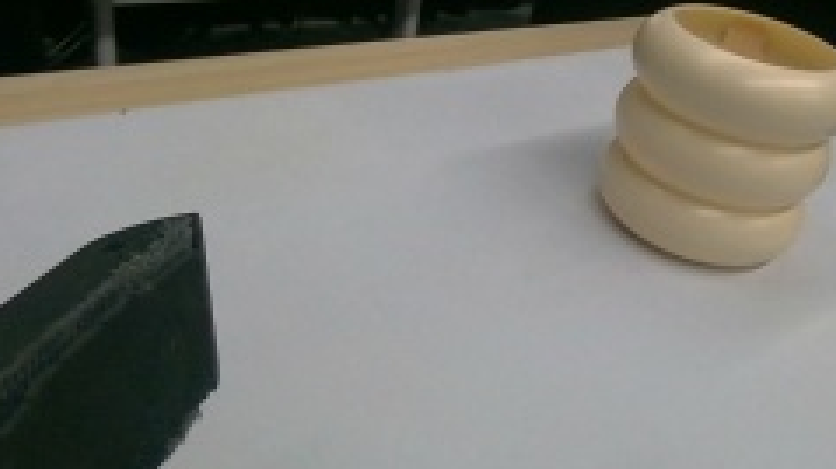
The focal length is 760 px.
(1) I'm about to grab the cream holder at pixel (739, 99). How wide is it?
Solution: 9.9cm
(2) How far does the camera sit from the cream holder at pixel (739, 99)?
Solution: 31.2cm
